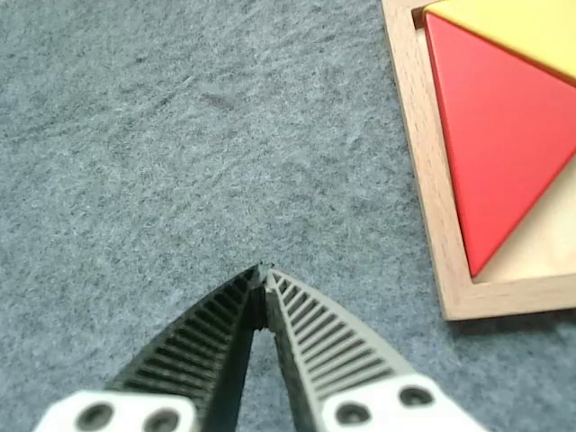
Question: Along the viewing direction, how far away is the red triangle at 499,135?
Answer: 132 millimeters

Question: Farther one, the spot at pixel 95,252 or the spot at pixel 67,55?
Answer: the spot at pixel 67,55

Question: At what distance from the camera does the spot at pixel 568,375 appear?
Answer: 122 millimeters

